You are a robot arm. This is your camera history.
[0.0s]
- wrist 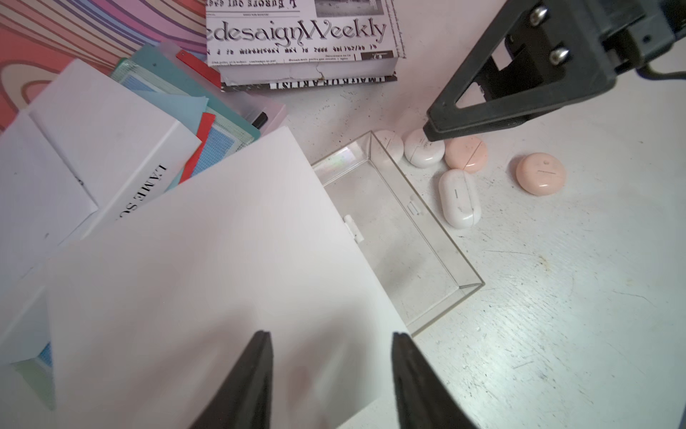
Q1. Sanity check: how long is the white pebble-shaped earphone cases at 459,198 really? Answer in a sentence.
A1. In real life, the white pebble-shaped earphone cases at 459,198 are about 6.6 cm long.

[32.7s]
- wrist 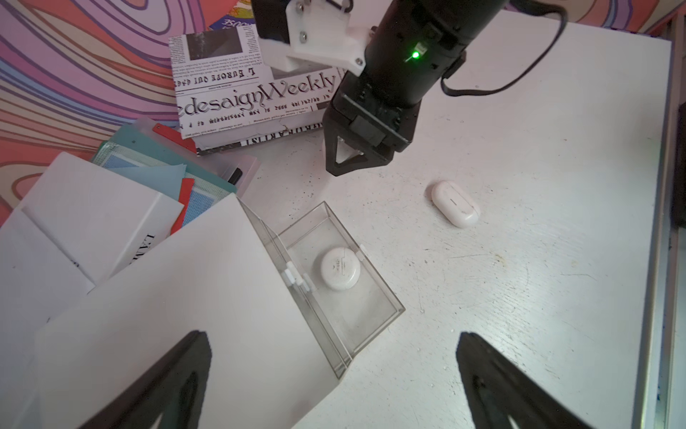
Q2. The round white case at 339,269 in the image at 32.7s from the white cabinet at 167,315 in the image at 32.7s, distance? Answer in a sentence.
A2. The white cabinet at 167,315 in the image at 32.7s lies at a distance from the round white case at 339,269 in the image at 32.7s of about 17.2 cm.

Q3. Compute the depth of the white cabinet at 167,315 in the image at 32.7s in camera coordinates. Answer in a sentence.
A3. Judging by eye, the white cabinet at 167,315 in the image at 32.7s is 16.7 cm from the camera.

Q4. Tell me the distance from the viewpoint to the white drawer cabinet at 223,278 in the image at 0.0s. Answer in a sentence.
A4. Along the camera's viewing axis, the white drawer cabinet at 223,278 in the image at 0.0s is 13.2 cm out.

